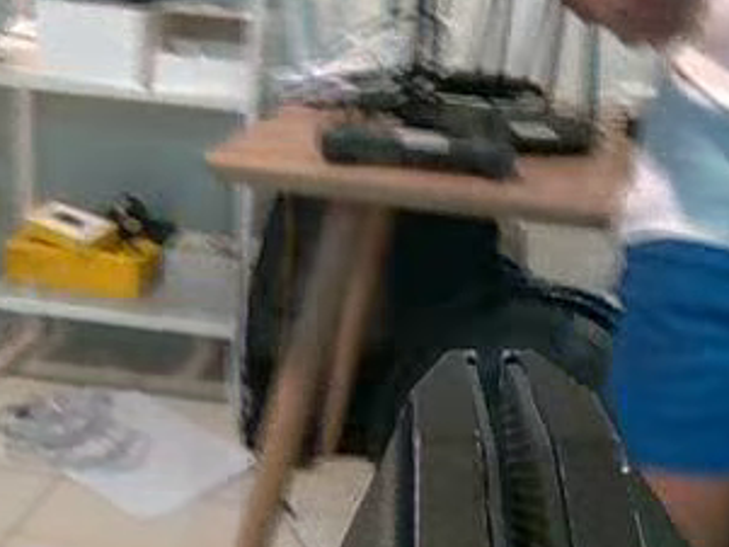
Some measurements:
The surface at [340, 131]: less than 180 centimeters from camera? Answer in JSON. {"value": true}
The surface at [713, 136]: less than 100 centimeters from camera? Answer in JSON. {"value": true}
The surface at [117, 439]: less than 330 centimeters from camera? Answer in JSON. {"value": true}
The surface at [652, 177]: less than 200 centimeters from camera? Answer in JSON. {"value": true}
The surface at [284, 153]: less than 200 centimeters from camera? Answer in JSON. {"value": true}
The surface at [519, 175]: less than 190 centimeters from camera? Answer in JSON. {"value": true}
